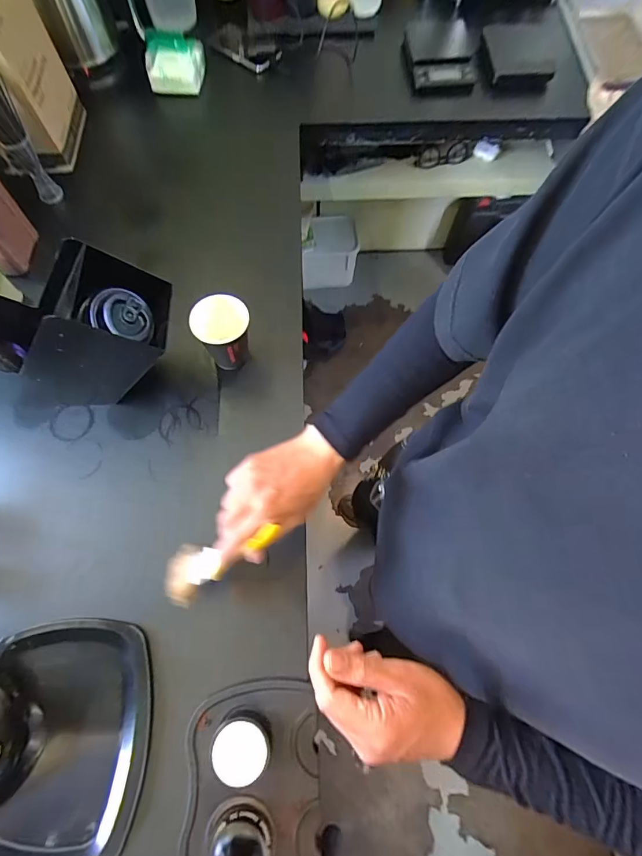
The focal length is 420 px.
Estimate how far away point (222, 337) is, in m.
0.568
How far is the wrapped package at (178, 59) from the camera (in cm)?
79.9
